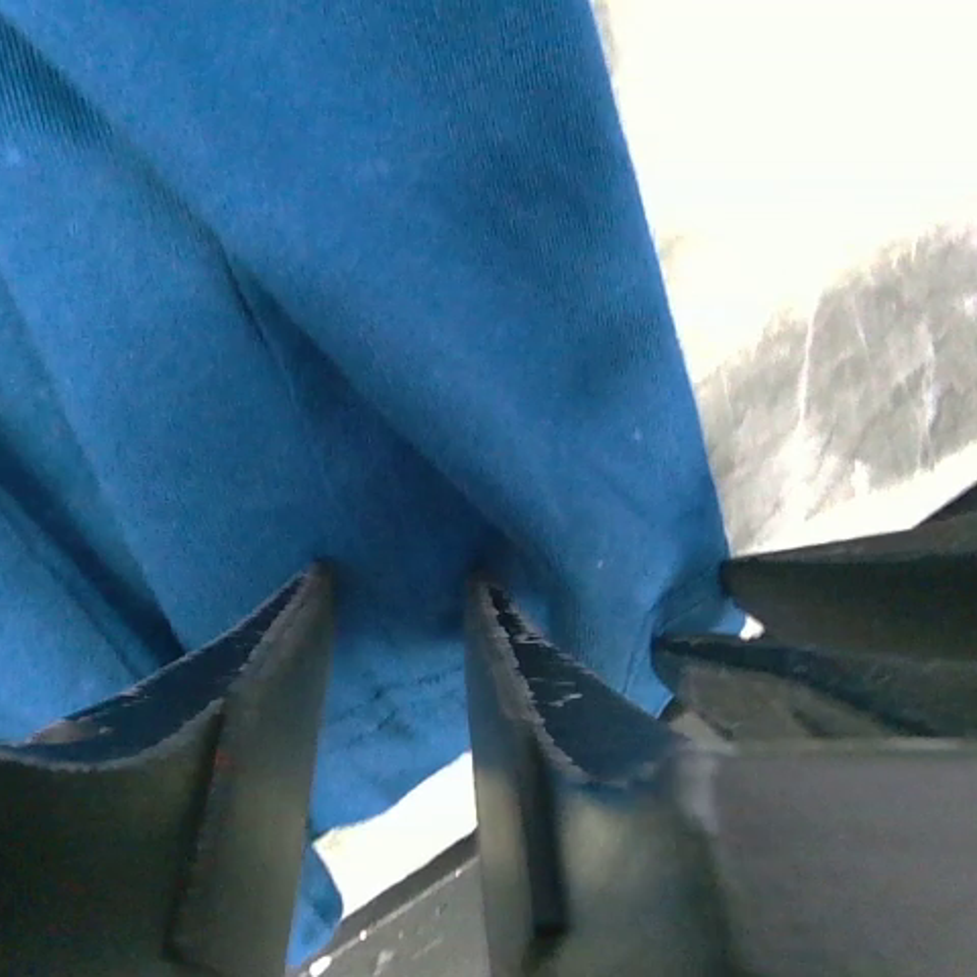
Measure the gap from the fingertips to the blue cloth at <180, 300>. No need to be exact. Roughly 64 mm.
